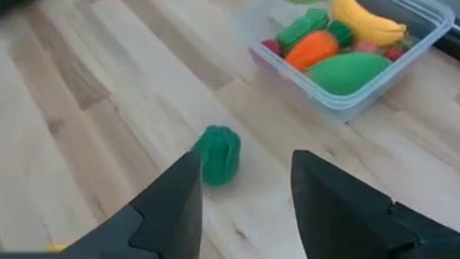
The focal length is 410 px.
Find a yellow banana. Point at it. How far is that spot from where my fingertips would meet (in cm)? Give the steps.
Where the fingertips would meet: at (248, 166), depth ≈ 10.9 cm
Yellow banana: at (375, 29), depth ≈ 44.0 cm
Forward = object depth - fingertip depth = 44.0 - 10.9 = 33.1 cm
Right of the fingertips ≈ 17.0 cm
Down from the fingertips ≈ -9.2 cm
Straight-line distance = sqrt(forward^2 + right^2 + down^2) = sqrt(33.1^2 + 17.0^2 + (-9.2)^2) = 38.3 cm
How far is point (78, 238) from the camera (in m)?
0.38
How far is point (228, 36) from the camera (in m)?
0.52
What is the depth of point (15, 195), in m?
0.42
